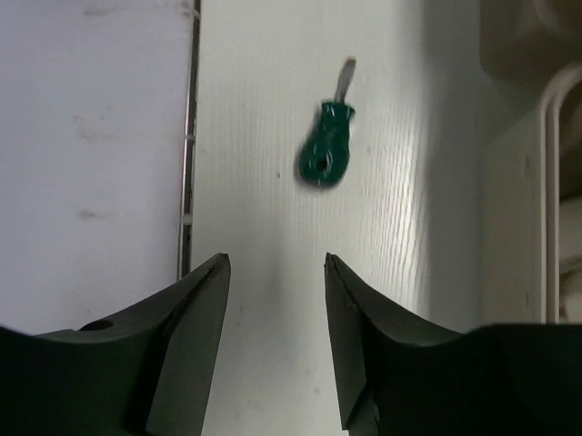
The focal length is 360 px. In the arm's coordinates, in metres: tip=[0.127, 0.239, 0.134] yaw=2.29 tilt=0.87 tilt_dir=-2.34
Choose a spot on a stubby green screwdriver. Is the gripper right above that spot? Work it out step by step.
Stubby green screwdriver: pixel (327, 145)
Going straight down, the gripper lands at: (298, 241)
Error right in the image: about 0.023 m
Error up in the image: about 0.067 m
Image right, in the arm's axes = (cos(yaw), sin(yaw)) = (cos(2.29), sin(2.29)) = (-0.659, 0.752)
Image up, in the arm's axes = (-sin(yaw), cos(yaw)) = (-0.752, -0.659)
Move = error right * image right + error up * image up = 0.023 * (-0.659, 0.752) + 0.067 * (-0.752, -0.659) = (-0.066, -0.027) m
Target = tip + move = (0.127, 0.239) + (-0.066, -0.027) = (0.061, 0.212) m
Length of the move = sqrt((-0.066)^2 + (-0.027)^2) = 0.071 m
Lined up (within 0.02 m)? 0.071 >= 0.02, so no
